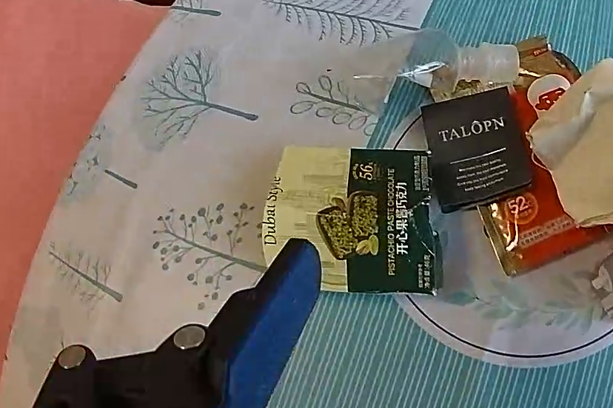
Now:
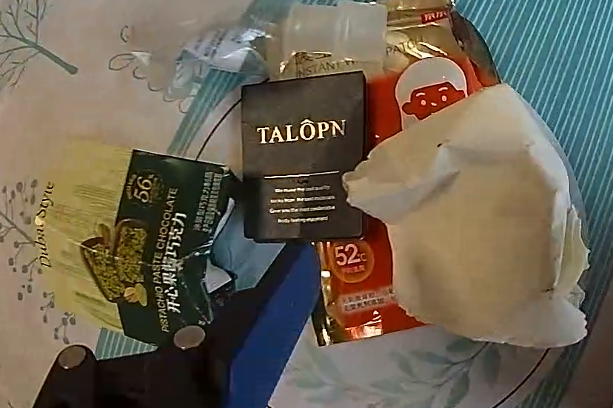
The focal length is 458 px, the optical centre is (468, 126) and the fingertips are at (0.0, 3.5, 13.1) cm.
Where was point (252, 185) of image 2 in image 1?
[440, 172]
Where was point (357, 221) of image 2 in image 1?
[528, 171]
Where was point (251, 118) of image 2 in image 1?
[433, 126]
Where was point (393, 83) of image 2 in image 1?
[525, 94]
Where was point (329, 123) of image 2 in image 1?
[491, 121]
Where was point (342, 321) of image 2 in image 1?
[521, 254]
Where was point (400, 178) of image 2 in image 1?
[565, 119]
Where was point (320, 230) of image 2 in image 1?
[500, 186]
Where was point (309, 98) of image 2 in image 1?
[473, 107]
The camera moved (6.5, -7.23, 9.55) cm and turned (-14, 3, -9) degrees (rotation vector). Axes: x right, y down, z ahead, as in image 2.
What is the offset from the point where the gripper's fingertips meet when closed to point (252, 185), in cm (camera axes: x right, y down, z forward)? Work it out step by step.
Same point in image 1: (440, 172)
Lens distortion: too large to triangulate
Depth by eye ≈ 18.5 cm
Right of the camera ≈ -9.5 cm
Down from the camera ≈ 2.6 cm
From the fingertips = (right, down, depth) − fingertips = (-9.5, 2.6, 18.5) − (0.0, 3.5, 13.1) = (-9.5, -0.9, 5.4) cm
Between the fingers? no
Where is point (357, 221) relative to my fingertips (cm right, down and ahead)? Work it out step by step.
Same point in image 1: (528, 171)
Lens distortion: small
Corrected for the turn = (528, 171) rotated by (14, -3, 9) degrees = (505, 66)
Disparity in y = 66 − 221 = -155 px
Pixels from centre = 66 − 126 = -60 px
Depth = (focal length × move down − pixels from centre × move ahead) / disparity = (458 × (-7.23) − (-60) × 9.55) / (-155) = (-3311.34 − (-573)) / (-155) = -2738.34 / (-155) = 17.7 cm
Right of the camera ≈ -4.4 cm
Down from the camera ≈ 3.8 cm
From the fingertips = (right, down, depth) − fingertips = (-4.4, 3.8, 17.7) − (0.0, 3.5, 13.1) = (-4.4, 0.3, 4.6) cm
Between the fingers? no
